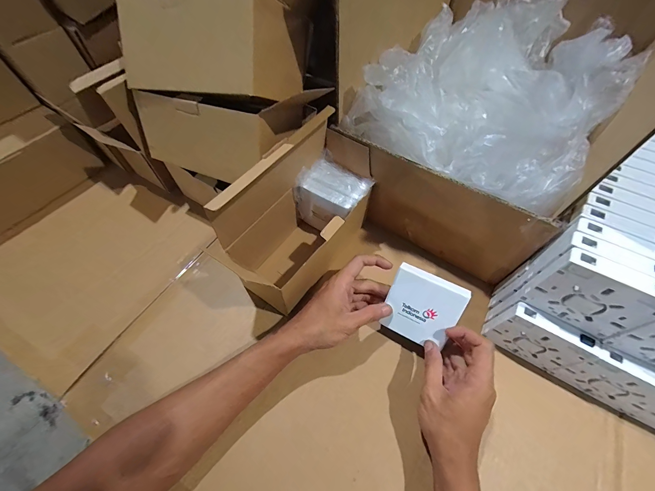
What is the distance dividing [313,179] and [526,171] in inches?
10.36

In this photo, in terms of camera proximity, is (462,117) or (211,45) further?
(211,45)

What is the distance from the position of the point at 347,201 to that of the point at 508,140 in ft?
0.675

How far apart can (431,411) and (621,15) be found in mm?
547

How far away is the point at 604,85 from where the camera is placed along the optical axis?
1.065 feet

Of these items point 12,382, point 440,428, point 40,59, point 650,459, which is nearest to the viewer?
point 440,428

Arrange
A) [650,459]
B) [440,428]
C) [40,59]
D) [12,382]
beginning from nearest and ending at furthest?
1. [440,428]
2. [650,459]
3. [40,59]
4. [12,382]

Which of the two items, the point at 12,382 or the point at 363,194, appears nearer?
the point at 363,194

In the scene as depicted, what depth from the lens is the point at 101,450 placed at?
0.262 metres

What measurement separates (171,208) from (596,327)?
0.618 m

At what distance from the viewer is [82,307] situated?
411mm

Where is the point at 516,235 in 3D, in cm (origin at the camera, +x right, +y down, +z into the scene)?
(22.6, -1.2, 33.7)

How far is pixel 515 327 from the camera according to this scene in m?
0.336

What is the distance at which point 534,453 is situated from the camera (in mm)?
325

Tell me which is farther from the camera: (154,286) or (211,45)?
(211,45)

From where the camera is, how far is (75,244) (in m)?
0.478

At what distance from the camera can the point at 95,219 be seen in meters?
0.499

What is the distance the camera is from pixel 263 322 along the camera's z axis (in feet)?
1.316

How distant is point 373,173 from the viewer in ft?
1.323

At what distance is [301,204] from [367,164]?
118mm

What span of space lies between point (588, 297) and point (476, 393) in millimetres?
143

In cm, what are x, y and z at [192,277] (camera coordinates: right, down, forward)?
(-20.9, 4.9, 43.6)

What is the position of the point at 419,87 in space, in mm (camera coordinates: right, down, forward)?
(123, -210, 376)
